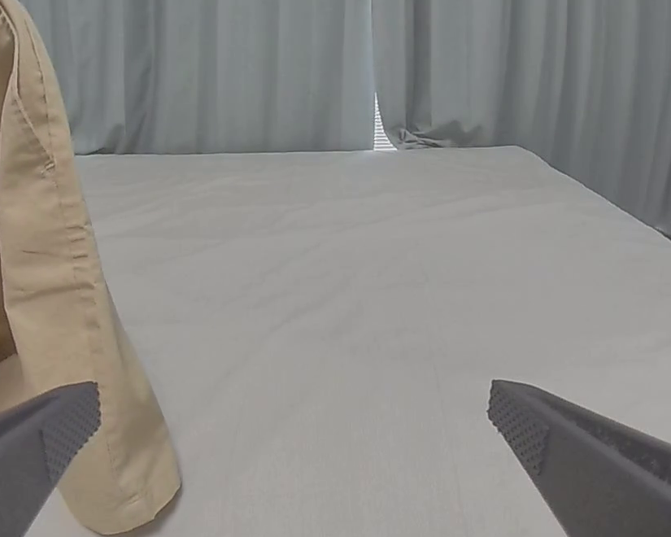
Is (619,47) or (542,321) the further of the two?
(619,47)

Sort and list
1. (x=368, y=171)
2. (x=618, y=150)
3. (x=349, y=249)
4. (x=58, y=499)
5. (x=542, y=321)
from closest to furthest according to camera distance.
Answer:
(x=58, y=499), (x=542, y=321), (x=349, y=249), (x=368, y=171), (x=618, y=150)

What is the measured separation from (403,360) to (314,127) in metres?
1.077

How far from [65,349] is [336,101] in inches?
50.22

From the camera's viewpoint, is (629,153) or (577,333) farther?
(629,153)

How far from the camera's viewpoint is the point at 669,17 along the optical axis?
117.4 centimetres

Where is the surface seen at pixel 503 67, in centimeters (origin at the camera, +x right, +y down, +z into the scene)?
(60.6, -67.8, 132.5)

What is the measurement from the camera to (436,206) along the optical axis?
0.963 metres

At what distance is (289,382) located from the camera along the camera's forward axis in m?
0.489

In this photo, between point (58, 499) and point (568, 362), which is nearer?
point (58, 499)

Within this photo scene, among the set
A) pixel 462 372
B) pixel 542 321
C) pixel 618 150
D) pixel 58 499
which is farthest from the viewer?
pixel 618 150

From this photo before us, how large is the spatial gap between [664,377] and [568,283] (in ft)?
0.765

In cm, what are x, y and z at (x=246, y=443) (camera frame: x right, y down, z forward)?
(-8.6, 17.8, 41.7)

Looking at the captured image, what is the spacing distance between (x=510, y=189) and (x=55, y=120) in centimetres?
107.1

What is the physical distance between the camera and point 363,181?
1115 mm

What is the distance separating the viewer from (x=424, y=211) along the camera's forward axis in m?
0.945

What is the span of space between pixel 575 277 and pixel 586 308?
0.096m

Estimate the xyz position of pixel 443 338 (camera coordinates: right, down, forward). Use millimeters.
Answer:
(142, 93, 561)

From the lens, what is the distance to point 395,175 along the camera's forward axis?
1.171 metres

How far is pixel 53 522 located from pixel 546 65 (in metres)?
1.712

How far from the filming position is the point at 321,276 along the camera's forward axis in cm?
69.8

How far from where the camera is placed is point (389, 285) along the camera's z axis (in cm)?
67.5

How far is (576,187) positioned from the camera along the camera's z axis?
108.3cm
